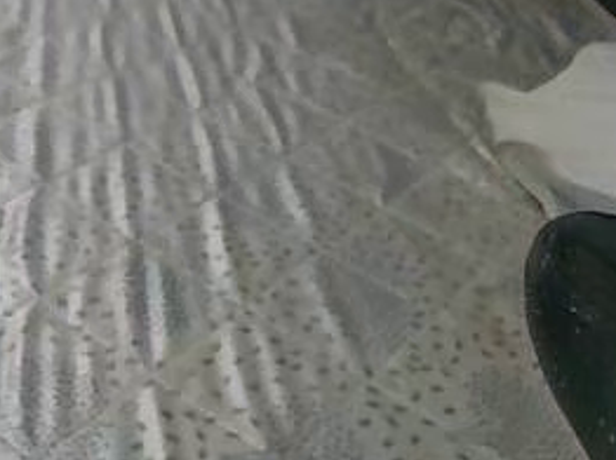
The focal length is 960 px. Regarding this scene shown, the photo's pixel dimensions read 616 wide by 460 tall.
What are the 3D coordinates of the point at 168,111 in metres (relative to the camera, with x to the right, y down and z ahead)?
(-0.127, -0.107, 0.845)

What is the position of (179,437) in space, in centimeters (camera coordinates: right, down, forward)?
(-7.6, 12.1, 55.7)

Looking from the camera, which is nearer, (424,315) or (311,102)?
(424,315)

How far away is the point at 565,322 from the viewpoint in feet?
0.331

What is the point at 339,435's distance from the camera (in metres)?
0.586

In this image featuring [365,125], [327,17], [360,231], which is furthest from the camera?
[327,17]

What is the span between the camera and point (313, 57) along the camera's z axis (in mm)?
989

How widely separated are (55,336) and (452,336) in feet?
0.900

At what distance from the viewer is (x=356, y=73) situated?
0.978 metres

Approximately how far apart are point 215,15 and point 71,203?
388 mm

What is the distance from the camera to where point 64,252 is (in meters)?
0.664

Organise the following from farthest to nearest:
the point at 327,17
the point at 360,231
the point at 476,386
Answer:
1. the point at 327,17
2. the point at 360,231
3. the point at 476,386

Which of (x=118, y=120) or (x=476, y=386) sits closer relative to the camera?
(x=476, y=386)

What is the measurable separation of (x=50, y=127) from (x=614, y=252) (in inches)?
29.16

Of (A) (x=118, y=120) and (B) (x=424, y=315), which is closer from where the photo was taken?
(B) (x=424, y=315)

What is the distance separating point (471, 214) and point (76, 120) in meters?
0.344

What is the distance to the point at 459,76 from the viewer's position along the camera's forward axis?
1021mm

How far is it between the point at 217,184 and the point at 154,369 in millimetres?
218

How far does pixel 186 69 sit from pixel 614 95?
38.7 centimetres

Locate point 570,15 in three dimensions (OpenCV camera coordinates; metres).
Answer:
(0.321, -0.268, 1.209)

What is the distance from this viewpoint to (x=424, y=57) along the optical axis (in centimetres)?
104.1

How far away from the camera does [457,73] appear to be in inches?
40.34

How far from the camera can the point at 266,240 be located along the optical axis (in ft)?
2.380
